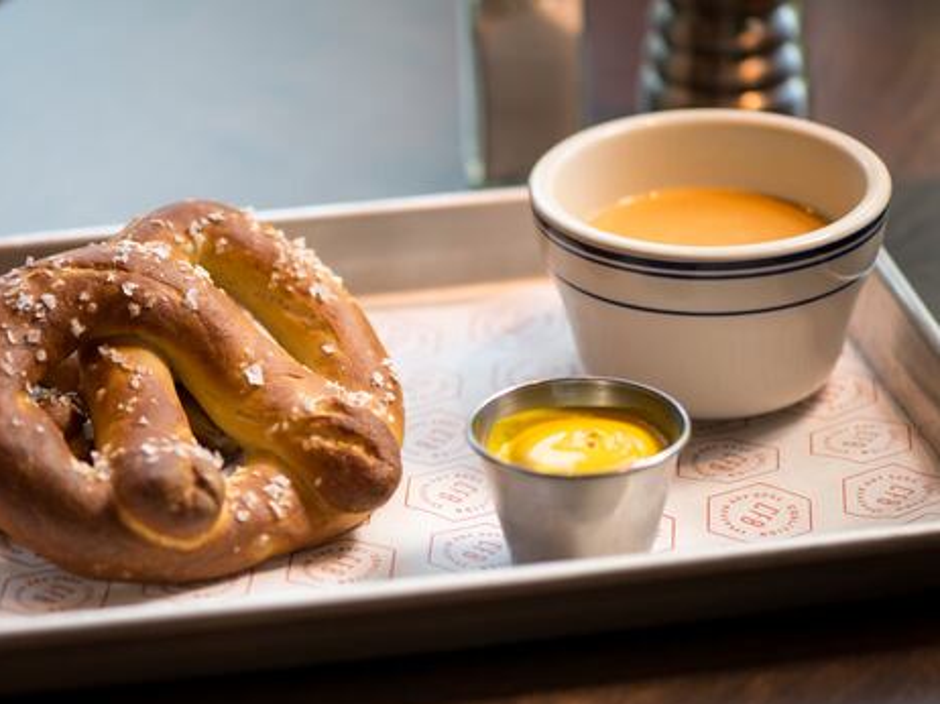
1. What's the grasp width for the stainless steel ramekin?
Around 5.6 centimetres.
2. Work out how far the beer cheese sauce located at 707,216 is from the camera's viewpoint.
Around 85.5 centimetres.
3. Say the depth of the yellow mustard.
Around 74.9 centimetres.
